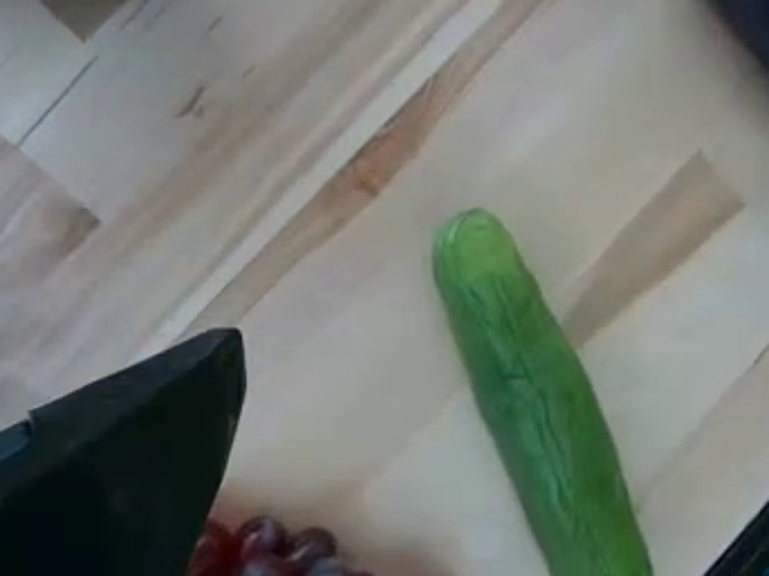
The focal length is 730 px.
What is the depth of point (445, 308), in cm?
26.0
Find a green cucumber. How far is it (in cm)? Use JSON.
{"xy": [541, 420], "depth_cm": 25.1}
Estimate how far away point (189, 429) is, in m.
0.087
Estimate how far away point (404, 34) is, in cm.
25.9
